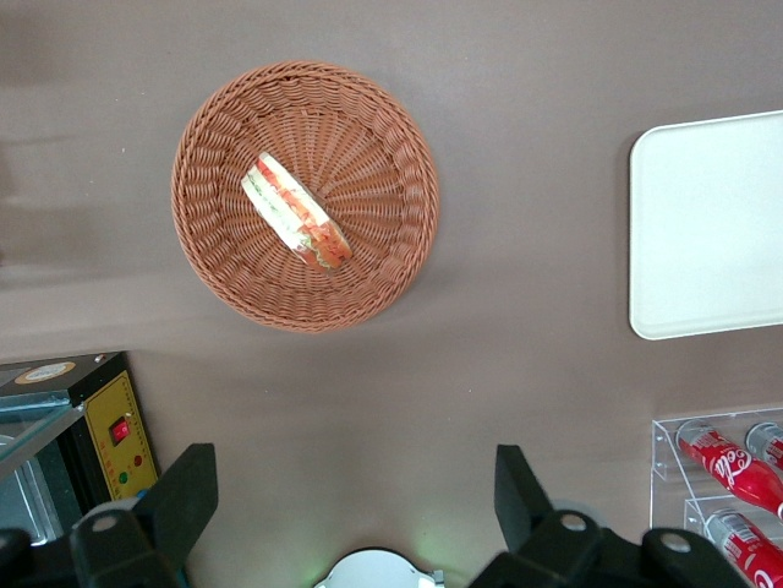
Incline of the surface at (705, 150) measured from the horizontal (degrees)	0
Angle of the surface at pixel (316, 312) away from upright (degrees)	30
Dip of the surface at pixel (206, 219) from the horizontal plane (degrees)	59
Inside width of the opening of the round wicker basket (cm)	27.2
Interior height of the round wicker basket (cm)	4.8
